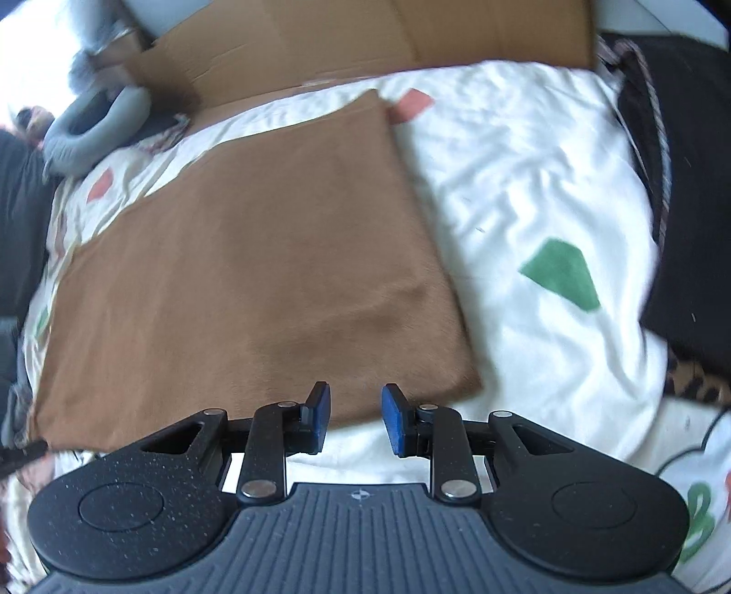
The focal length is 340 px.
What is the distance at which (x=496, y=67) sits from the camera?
0.950ft

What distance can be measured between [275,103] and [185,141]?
0.19 m

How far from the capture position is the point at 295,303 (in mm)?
242

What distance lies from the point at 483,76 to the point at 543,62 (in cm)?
9.9

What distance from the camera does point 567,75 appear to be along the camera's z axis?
0.26 m

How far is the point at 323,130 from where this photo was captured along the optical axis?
0.33 meters

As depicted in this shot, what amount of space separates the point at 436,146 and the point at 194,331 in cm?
26.8

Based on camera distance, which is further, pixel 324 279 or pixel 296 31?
pixel 296 31

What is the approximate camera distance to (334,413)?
194 mm

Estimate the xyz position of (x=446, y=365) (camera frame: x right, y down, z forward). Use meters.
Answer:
(0.048, 0.029, 0.185)

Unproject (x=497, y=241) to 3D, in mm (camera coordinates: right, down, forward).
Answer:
(94, -48, 216)

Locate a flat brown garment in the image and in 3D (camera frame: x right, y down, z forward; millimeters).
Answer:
(256, 255), at (-89, -49, 279)

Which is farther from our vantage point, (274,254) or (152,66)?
(152,66)

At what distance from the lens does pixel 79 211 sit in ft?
1.58

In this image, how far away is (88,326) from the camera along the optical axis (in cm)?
35.5

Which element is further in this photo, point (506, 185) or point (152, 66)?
point (152, 66)

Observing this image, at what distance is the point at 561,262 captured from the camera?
192 mm

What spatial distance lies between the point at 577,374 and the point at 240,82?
28.03 inches

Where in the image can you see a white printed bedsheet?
(525, 191)
